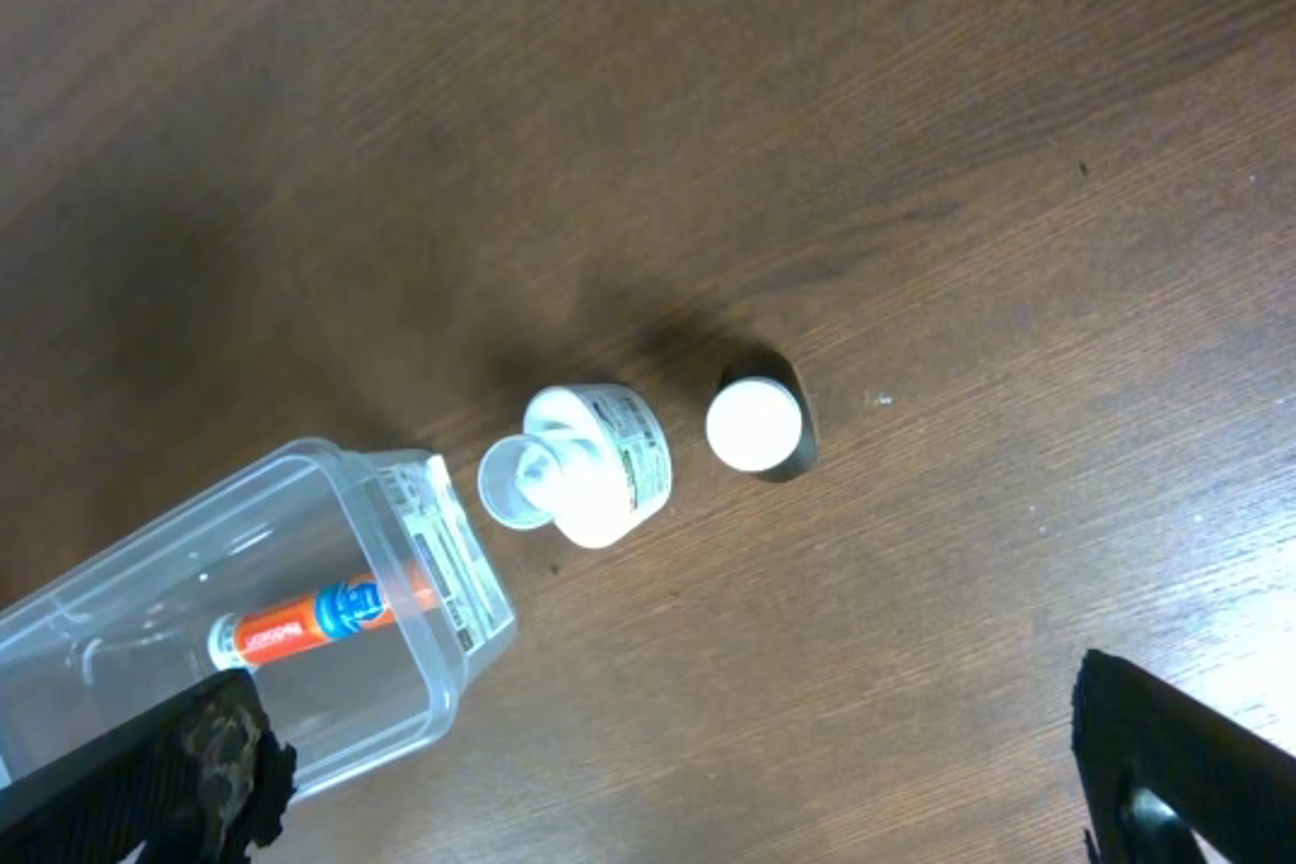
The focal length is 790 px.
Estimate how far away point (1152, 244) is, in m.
0.32
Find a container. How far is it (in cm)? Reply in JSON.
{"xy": [117, 633], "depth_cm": 47.1}
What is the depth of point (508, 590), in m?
0.40
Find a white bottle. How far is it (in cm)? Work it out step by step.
Location: (578, 476)
Endpoints: (574, 387), (574, 539)
Apparent span = 539 − 387 = 152 px
Real span ≈ 5.5 cm
Depth = focal length × real span / apparent span = 790 × 5.5 / 152 = 28.6 cm
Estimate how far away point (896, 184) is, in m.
0.34
